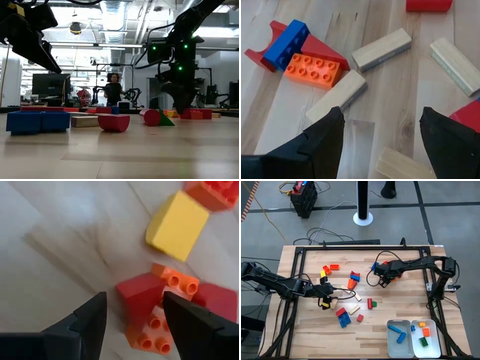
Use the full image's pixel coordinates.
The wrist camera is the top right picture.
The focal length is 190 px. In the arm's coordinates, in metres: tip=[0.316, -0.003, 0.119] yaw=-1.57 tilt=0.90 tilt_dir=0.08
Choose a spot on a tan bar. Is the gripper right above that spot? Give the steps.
Tan bar: pixel (403, 168)
Spot straight below the gripper: (384, 153)
Offset right in the picture ≈ 0.018 m
Offset up in the picture ≈ -0.014 m
Picture right, in the arm's axes = (cos(yaw), sin(yaw)) = (cos(-1.57), sin(-1.57)) = (0.001, -1.000)
Picture up, in the arm's axes = (-sin(yaw), cos(yaw)) = (1.000, 0.001)
Move = offset right × picture right + offset up × picture up = 0.018 × (0.001, -1.000) + (-0.014) × (1.000, 0.001) = (-0.014, -0.018) m
New position = tip + move = (0.316, -0.003) + (-0.014, -0.018) = (0.302, -0.021) m
Distance to move = √((-0.014)² + (-0.018)²) = 0.023 m
Lined up (within 0.02 m)? 0.023 ≥ 0.02, so no
